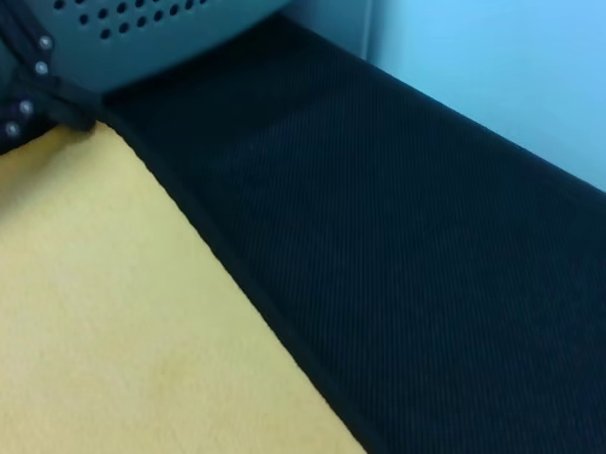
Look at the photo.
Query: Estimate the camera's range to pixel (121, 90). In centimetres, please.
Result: The camera is 37.6 cm from pixel (121, 90).
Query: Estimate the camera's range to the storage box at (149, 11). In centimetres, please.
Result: The camera is 36.0 cm from the storage box at (149, 11).
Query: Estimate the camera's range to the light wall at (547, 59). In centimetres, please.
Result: The camera is 37.8 cm from the light wall at (547, 59).
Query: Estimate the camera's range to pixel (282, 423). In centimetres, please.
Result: The camera is 23.4 cm from pixel (282, 423).
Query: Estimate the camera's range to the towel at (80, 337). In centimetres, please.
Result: The camera is 25.5 cm from the towel at (80, 337).
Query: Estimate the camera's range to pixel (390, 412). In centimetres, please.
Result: The camera is 24.1 cm from pixel (390, 412).
